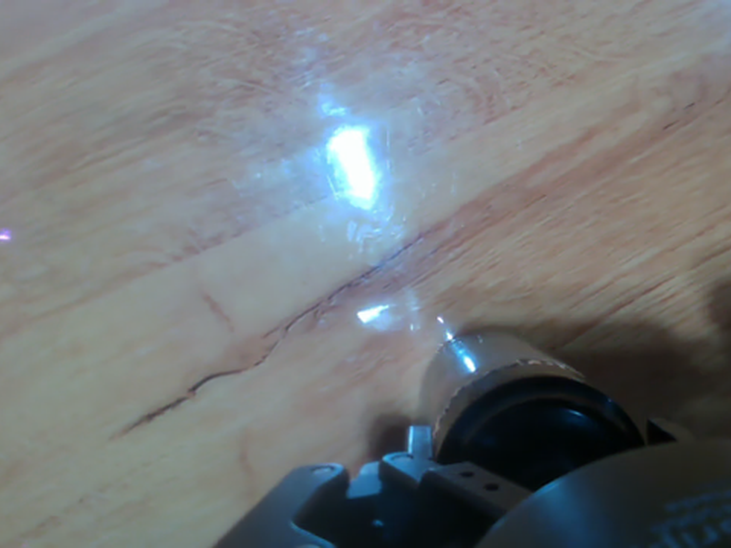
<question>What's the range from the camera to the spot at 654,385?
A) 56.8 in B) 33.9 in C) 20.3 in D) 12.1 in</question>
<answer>D</answer>
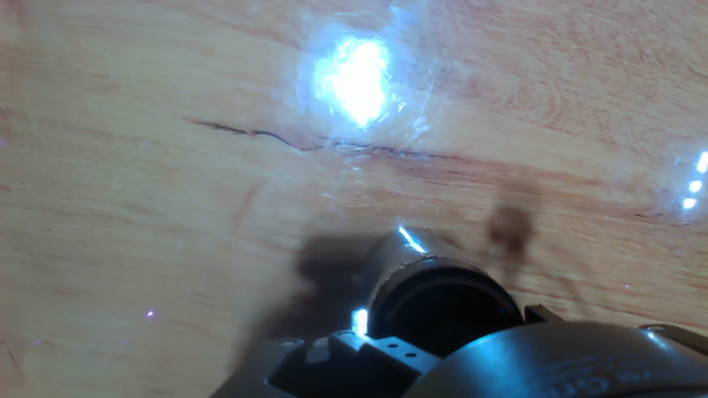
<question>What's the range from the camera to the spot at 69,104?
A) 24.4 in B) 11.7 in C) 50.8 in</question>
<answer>B</answer>
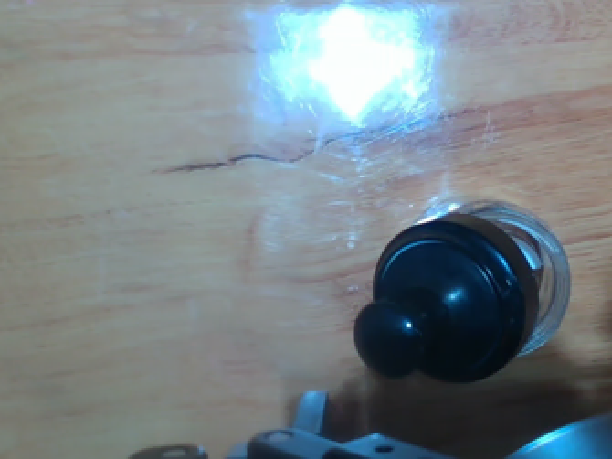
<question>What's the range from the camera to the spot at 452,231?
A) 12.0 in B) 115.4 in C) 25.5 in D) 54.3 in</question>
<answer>A</answer>
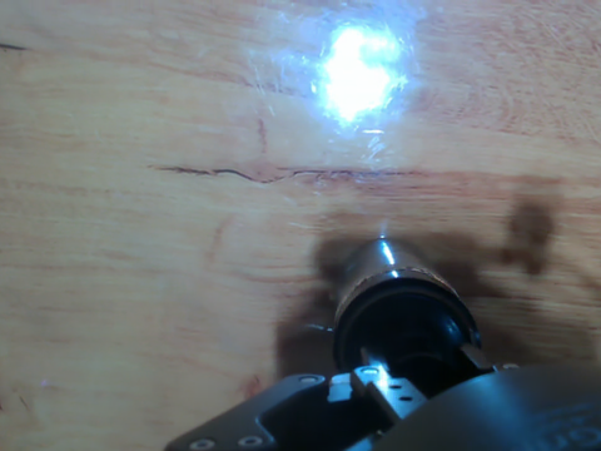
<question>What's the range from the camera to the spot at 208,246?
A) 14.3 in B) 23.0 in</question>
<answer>A</answer>
